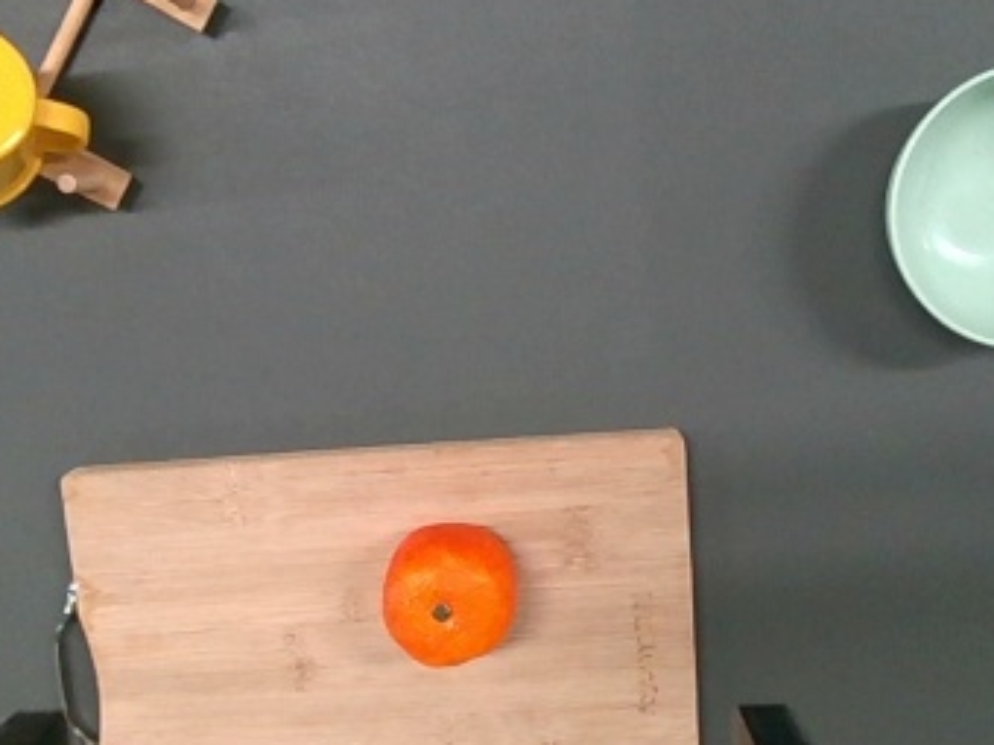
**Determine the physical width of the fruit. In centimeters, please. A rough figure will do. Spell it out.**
seven centimetres

